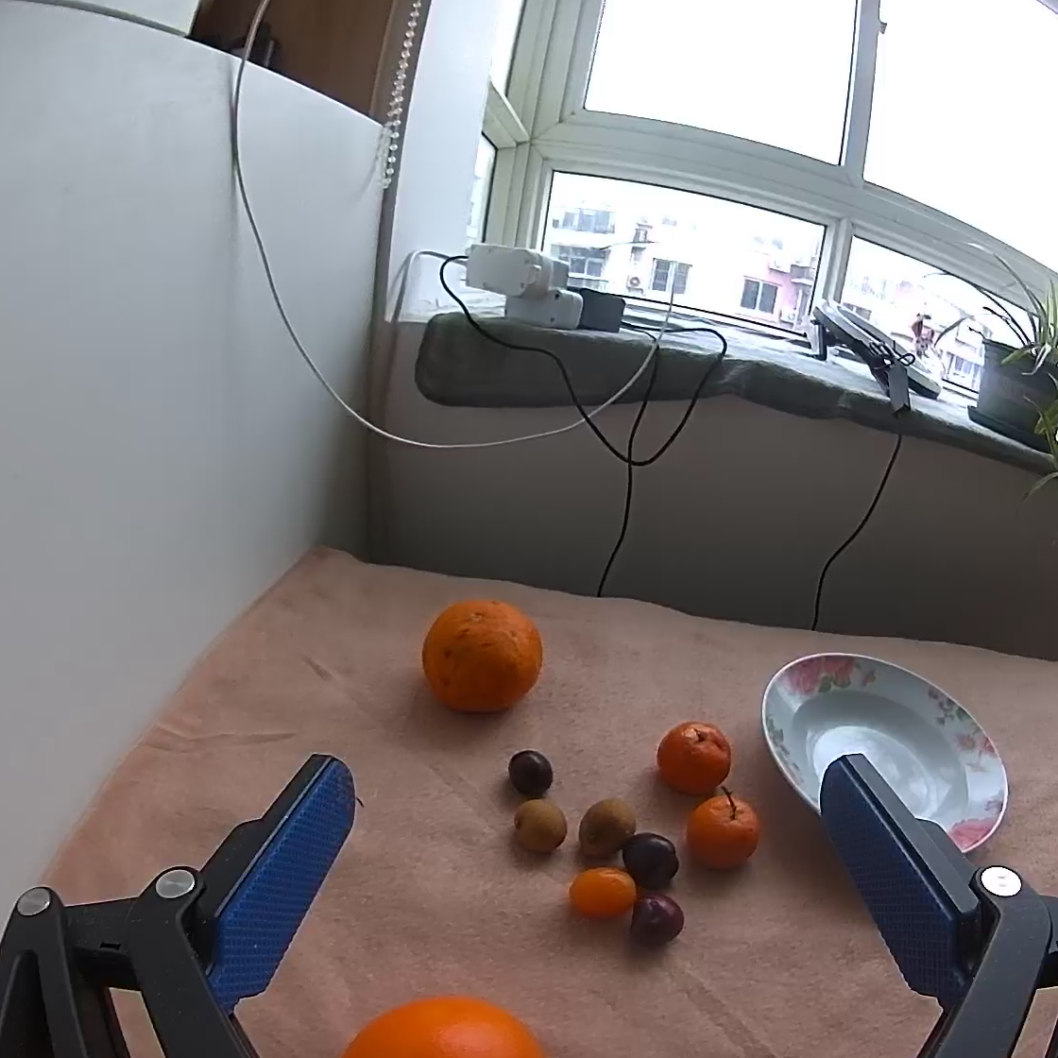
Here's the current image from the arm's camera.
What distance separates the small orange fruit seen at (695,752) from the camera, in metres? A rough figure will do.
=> 0.30 metres
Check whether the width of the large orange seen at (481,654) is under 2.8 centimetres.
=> nope
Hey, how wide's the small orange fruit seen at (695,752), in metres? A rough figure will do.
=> 0.04 metres
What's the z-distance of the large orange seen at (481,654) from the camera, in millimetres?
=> 321 millimetres
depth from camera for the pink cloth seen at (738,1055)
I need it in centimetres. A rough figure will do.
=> 18 centimetres
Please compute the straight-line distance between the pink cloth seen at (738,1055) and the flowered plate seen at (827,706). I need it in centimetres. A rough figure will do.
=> 24 centimetres
